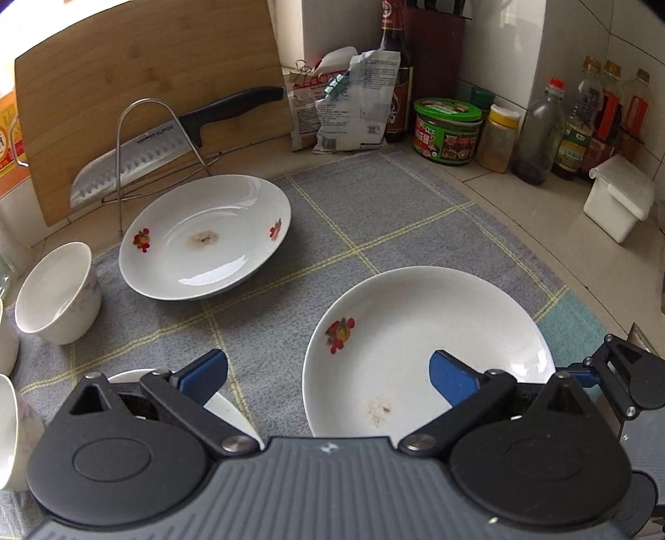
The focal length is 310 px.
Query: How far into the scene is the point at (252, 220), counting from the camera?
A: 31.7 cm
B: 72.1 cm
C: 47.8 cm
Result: A
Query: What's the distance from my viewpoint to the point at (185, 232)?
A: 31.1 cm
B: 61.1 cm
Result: A
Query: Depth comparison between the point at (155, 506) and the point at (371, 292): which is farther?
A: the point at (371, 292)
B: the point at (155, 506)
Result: A
